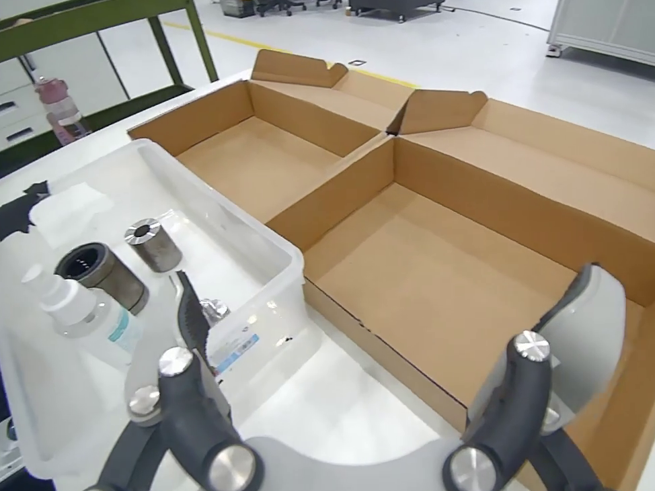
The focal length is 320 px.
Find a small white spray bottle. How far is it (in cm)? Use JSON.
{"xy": [74, 313], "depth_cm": 21.1}
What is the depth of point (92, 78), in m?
1.57
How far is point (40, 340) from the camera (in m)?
0.31
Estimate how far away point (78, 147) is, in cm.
56.8
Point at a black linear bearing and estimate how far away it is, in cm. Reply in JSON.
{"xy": [99, 275], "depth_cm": 28.4}
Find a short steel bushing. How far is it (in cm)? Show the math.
Pixel: (152, 246)
Opposite edges: (140, 257), (169, 236)
Apparent size = sqrt((169 - 140)**2 + (257 - 236)**2) = 36 px
Real size ~ 3.6 cm
Depth = focal length * real size / apparent size = 320 * 3.6 / 36 = 32.0 cm
